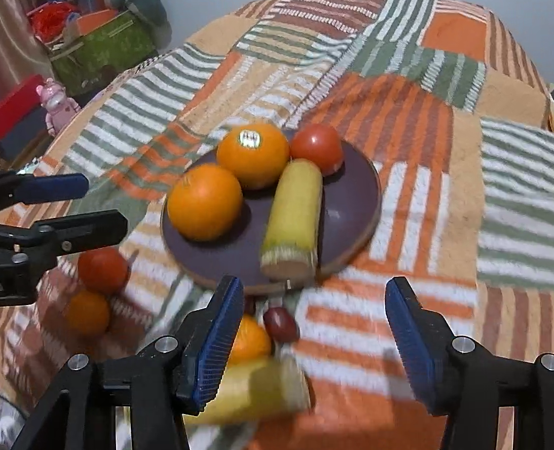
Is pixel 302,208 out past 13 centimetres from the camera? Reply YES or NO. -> YES
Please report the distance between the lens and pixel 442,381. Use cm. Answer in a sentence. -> Measured from the camera, pixel 442,381 is 6.2 centimetres away.
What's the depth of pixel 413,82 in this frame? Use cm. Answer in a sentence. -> The camera is separated from pixel 413,82 by 35.7 centimetres.
